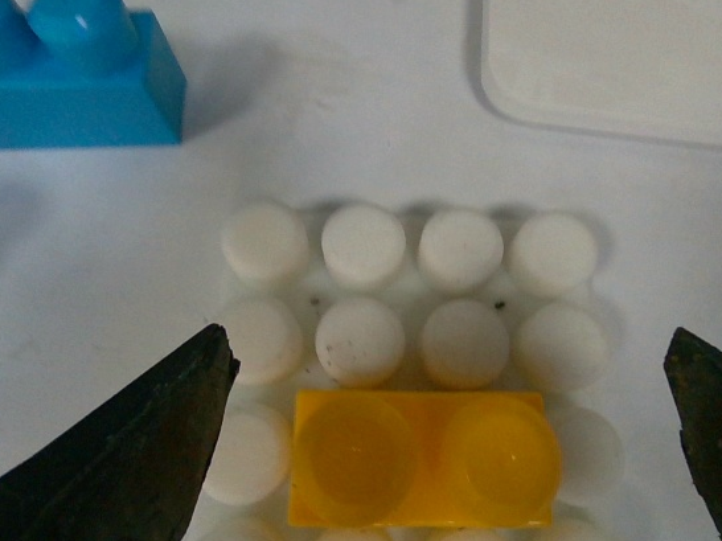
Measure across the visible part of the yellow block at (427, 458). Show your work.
Actual size: about 5.6 cm
Edge pixels: (294, 458), (560, 459)
Apparent size = sqrt((560 - 294)^2 + (459 - 458)^2) = 266 px
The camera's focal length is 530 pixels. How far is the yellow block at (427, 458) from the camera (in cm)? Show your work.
Distance from the camera = focal length * actual size / apparent size = 530 * 5.6 / 266 = 11.2 cm
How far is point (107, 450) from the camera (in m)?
0.067
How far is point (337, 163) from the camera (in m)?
0.203
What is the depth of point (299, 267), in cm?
17.0
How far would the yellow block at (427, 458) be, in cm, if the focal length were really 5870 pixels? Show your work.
Distance from the camera = focal length * actual size / apparent size = 5870 * 5.6 / 266 = 123.6 cm
